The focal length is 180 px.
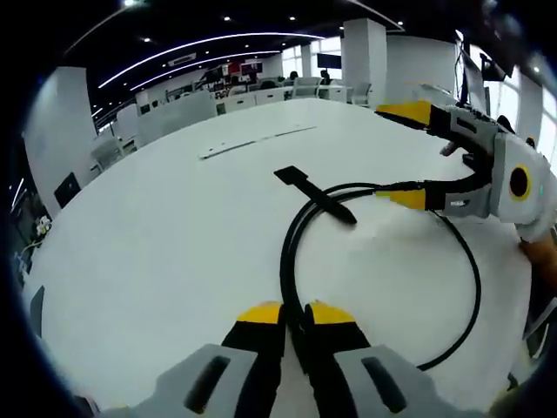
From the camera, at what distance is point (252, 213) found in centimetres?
20.5

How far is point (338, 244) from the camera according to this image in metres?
0.165

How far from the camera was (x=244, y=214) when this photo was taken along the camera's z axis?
205mm

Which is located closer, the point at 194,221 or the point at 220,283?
the point at 220,283

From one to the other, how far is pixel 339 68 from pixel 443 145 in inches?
161.38

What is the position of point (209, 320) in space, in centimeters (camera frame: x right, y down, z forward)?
(-6.5, 8.1, 11.5)

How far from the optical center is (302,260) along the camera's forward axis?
155mm

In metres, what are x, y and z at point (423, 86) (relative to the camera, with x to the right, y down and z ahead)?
(1.490, -1.473, 1.301)

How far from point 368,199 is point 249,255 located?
15.1 cm

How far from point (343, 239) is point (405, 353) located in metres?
0.118

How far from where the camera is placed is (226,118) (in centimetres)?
68.1

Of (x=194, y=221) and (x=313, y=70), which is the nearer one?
(x=194, y=221)

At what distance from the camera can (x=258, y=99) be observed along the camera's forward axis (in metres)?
2.067

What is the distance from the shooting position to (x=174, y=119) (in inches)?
29.96

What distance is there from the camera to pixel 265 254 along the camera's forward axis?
0.162 meters

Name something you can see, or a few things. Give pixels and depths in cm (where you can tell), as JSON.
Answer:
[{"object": "black charging cable", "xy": [285, 252]}, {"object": "black Velcro strap", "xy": [313, 192], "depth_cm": 22.4}, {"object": "round white table", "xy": [157, 226], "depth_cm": 19.9}, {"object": "thin pale strip", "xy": [253, 138], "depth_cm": 40.1}]

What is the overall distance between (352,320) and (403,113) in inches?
5.92

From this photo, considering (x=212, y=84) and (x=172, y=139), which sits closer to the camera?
(x=172, y=139)
